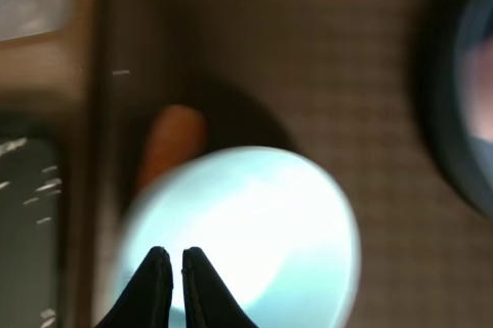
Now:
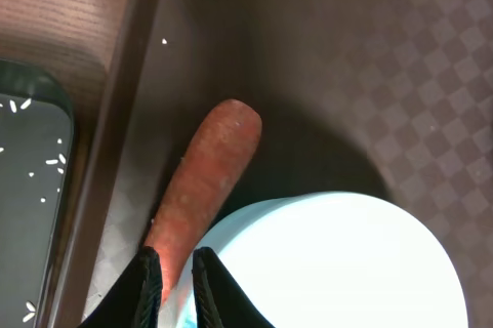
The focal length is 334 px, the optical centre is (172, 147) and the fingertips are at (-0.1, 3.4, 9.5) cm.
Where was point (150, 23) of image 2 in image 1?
[108, 59]
